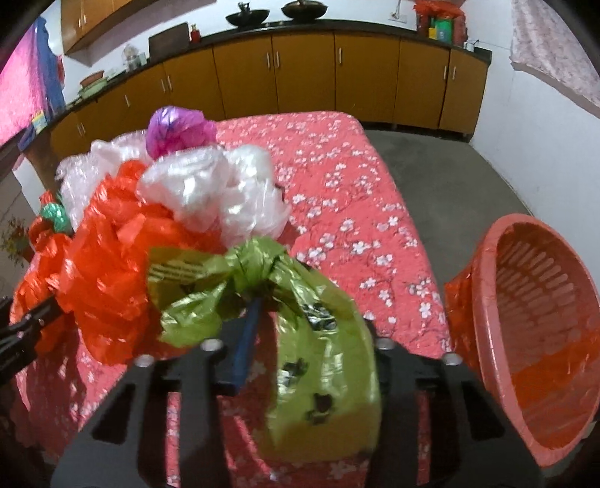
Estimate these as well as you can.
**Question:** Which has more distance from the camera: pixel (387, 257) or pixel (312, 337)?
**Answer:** pixel (387, 257)

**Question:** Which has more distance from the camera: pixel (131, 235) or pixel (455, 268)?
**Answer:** pixel (455, 268)

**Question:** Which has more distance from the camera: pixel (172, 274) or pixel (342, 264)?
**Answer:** pixel (342, 264)

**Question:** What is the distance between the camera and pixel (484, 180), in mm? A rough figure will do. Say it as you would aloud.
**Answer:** one thousand thirty-seven millimetres

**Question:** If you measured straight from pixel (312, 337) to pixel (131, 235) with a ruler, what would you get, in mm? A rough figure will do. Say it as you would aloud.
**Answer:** one hundred seven millimetres

